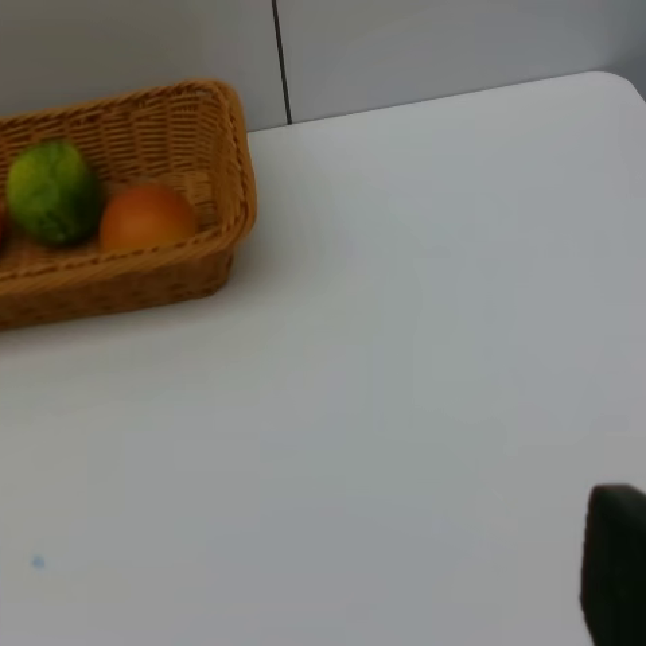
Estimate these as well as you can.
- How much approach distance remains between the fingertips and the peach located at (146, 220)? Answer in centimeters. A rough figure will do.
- Approx. 42 centimeters
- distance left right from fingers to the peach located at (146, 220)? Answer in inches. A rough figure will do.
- 3 inches left
